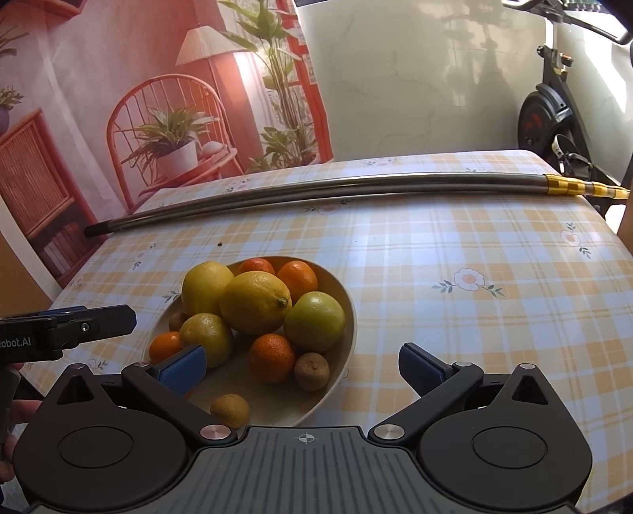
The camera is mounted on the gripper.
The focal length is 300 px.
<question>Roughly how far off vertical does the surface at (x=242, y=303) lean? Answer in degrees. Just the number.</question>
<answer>45</answer>
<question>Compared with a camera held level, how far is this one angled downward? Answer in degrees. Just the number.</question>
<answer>38</answer>
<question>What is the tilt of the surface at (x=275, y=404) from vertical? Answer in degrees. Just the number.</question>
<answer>86</answer>
